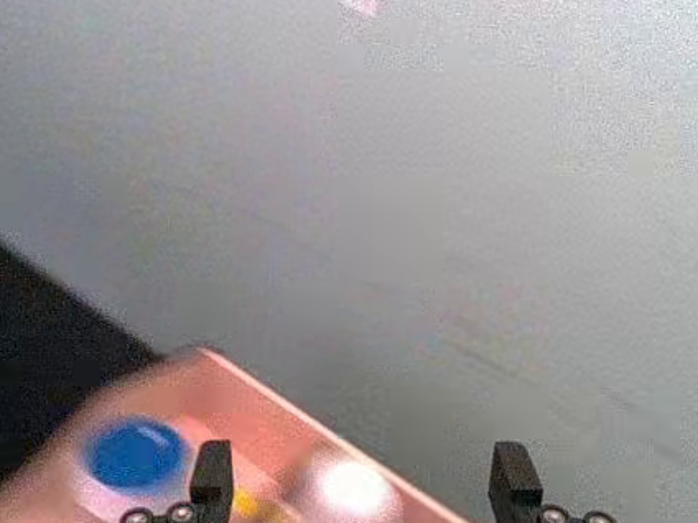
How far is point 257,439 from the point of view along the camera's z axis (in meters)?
0.404

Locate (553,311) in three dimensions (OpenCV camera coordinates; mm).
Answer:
(130, 32, 414)

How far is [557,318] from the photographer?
1.358 feet

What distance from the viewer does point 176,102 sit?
1.816 ft

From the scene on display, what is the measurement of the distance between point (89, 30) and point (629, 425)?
1.825 ft

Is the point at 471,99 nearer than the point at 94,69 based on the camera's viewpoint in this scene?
Yes

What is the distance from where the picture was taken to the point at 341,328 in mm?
508

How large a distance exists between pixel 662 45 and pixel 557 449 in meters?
0.257

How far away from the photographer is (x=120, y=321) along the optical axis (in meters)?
0.660

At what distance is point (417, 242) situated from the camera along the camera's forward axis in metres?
0.457

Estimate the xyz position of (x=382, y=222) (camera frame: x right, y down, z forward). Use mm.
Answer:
(24, -28, 468)

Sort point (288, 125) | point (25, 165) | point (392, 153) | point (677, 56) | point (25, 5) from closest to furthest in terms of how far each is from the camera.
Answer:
point (677, 56) → point (392, 153) → point (288, 125) → point (25, 5) → point (25, 165)

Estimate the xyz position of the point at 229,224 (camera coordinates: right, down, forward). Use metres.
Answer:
(-0.102, -0.032, 0.550)

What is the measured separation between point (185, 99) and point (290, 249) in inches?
6.32

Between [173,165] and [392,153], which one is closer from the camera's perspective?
[392,153]

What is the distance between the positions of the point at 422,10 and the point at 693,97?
17.1 centimetres

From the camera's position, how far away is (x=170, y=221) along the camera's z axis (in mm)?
589

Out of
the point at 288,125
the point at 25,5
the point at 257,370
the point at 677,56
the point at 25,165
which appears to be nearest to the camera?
the point at 677,56

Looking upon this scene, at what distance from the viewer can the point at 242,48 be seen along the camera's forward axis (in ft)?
1.649

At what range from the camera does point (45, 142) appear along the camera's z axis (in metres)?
0.667

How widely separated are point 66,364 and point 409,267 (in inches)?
13.14

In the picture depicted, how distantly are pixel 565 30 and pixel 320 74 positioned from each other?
0.572ft

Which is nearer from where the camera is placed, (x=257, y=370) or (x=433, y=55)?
(x=433, y=55)
